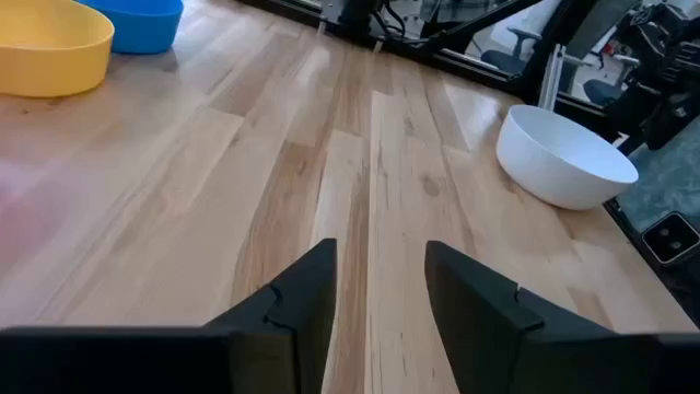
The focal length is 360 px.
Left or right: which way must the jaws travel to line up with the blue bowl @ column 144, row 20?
Left.
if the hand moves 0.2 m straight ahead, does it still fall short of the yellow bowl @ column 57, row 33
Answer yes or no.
Yes.
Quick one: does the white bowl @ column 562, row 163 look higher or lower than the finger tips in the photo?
The white bowl @ column 562, row 163 is higher in the photo.
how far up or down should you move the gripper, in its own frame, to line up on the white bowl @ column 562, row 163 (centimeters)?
It's 3.3 cm down.
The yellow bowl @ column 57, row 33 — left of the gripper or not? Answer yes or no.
Yes.
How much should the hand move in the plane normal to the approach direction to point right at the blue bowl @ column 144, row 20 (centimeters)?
Go 22.1 cm left and 10.6 cm up.
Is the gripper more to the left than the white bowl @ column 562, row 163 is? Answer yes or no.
Yes.
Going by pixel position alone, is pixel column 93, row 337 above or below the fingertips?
In the image, pixel column 93, row 337 is below the fingertips.
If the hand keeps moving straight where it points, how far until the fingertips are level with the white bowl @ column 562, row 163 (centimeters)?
26.2 cm in the pointing direction.
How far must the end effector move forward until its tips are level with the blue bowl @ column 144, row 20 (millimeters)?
Roughly 298 mm ahead of the tips.
